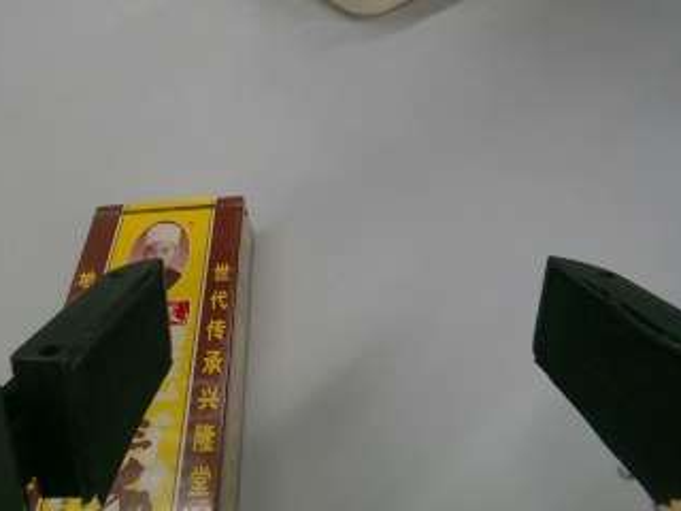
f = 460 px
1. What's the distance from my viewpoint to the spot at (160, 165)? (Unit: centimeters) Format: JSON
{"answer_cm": 22.0}
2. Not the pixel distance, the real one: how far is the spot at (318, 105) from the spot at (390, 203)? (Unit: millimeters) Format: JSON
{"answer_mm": 77}
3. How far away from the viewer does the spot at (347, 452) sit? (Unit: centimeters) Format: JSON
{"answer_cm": 14.3}
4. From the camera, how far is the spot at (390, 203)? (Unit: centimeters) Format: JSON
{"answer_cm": 20.2}
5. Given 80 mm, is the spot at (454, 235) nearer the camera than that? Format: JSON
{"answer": false}
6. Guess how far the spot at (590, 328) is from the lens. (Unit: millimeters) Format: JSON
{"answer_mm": 83}
